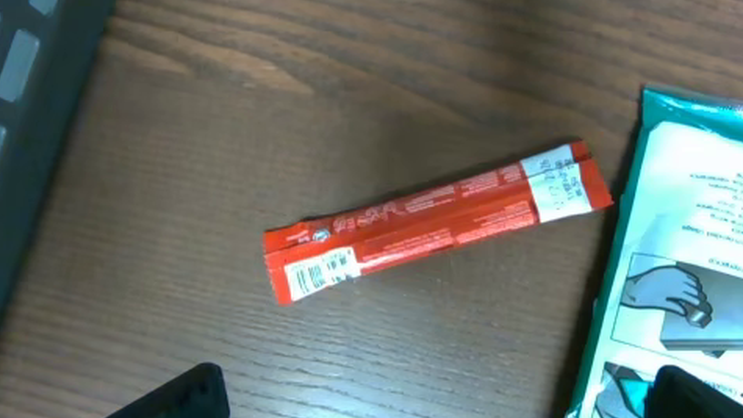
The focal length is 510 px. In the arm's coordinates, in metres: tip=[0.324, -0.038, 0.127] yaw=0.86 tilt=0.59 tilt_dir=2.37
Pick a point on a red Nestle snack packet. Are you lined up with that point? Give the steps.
Red Nestle snack packet: at (332, 249)
Where the gripper would land: (416, 327)
Offset right in the image ≈ -0.038 m
Offset up in the image ≈ 0.035 m
Image right, in the arm's axes = (cos(yaw), sin(yaw)) = (cos(0.86), sin(0.86)) = (0.652, 0.758)
Image up, in the arm's axes = (-sin(yaw), cos(yaw)) = (-0.758, 0.652)
Move = offset right × image right + offset up × image up = -0.038 × (0.652, 0.758) + 0.035 × (-0.758, 0.652) = (-0.051, -0.006) m
Goal = tip + move = (0.324, -0.038) + (-0.051, -0.006) = (0.273, -0.044) m
Distance to move = √((-0.051)² + (-0.006)²) = 0.051 m
Lined up (within 0.02 m)? 0.051 ≥ 0.02, so no
